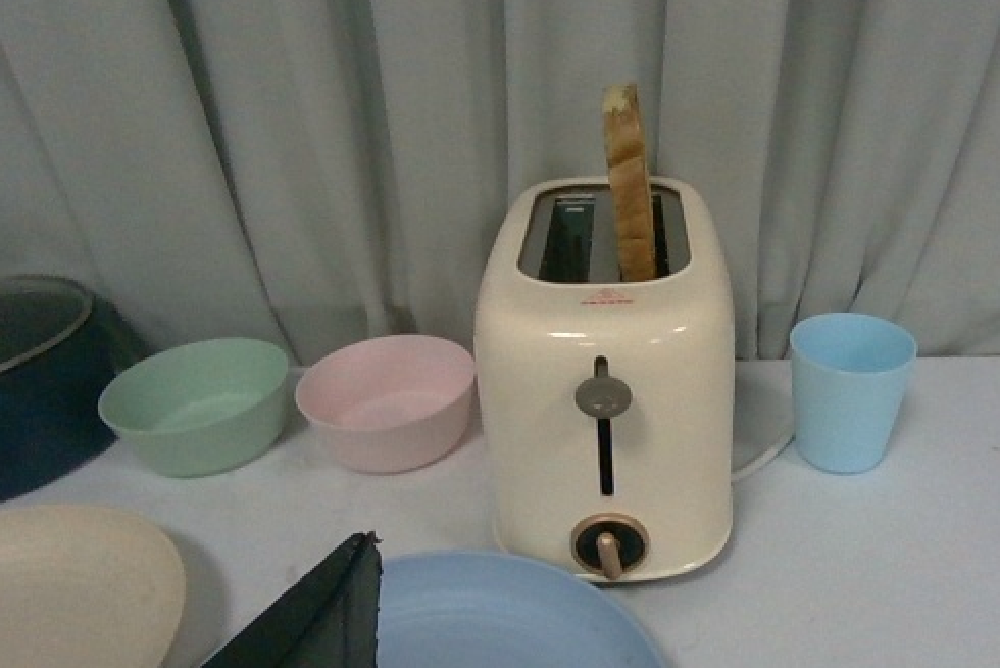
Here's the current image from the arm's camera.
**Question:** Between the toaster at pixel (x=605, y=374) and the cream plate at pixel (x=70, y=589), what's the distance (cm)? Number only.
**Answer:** 32.3

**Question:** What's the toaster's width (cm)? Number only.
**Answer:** 12.2

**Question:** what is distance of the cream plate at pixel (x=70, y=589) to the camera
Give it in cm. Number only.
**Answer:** 43.7

